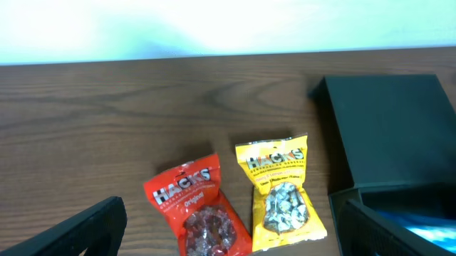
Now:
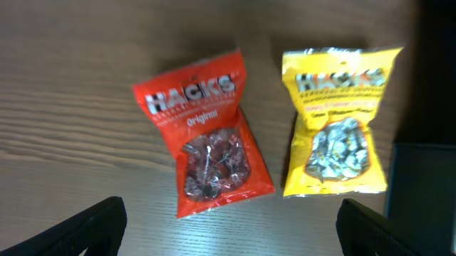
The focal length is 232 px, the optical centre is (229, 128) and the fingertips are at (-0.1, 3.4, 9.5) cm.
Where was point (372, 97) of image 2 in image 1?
[298, 166]
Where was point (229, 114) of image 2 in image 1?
[213, 194]
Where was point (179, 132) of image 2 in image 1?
[180, 213]
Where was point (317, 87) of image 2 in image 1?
[260, 164]
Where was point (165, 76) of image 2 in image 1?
[163, 175]
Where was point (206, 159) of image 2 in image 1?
[202, 231]
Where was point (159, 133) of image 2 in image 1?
[163, 218]
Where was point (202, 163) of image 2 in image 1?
[199, 234]
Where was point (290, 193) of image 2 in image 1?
[257, 249]
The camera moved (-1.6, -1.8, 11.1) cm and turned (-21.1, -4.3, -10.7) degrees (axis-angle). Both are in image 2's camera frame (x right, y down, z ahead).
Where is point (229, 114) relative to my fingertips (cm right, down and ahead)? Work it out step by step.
In image 1: (213, 194)
Lens distortion: small
Corrected for the turn = (213, 194) rotated by (21.1, 4.3, 10.7) degrees = (227, 105)
Parallax in y = 105 − 114 = -9 px, too small to triangulate
Depth by eye ≈ 23.4 cm
Right of the camera = (x − centre x) × depth ÷ focal length = (229 − 229) × 23.4 ÷ 232 = 0.0 cm
Down from the camera = (y − centre y) × depth ÷ focal length = (114 − 128) × 23.4 ÷ 232 = -1.4 cm
Offset = (right, down, depth) − fingertips = (0.0, -1.4, 23.4) − (-0.1, 3.4, 9.5) = (0.1, -4.8, 13.9) cm
Would closing now pinch that exact spot? no
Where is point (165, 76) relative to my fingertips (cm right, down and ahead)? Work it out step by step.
In image 1: (163, 175)
Lens distortion: small, but the parallax is too slight for a reliable depth
Depth by eye ≈ 21.4 cm
Right of the camera = (x − centre x) × depth ÷ focal length = (165 − 229) × 21.4 ÷ 232 = -5.9 cm
Down from the camera = (y − centre y) × depth ÷ focal length = (76 − 128) × 21.4 ÷ 232 = -4.8 cm
Offset = (right, down, depth) − fingertips = (-5.9, -4.8, 21.4) − (-0.1, 3.4, 9.5) = (-5.8, -8.2, 11.9) cm
Would closing now pinch that exact spot? no
